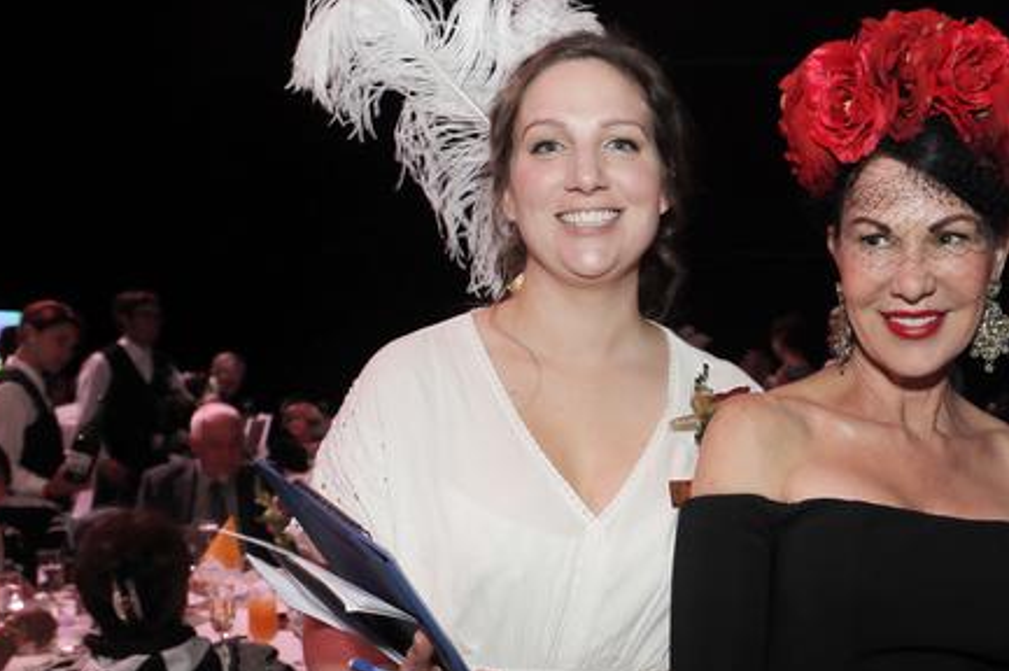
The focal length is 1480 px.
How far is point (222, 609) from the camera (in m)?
3.940
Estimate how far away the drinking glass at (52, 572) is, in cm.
431.6
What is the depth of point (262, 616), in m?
3.857
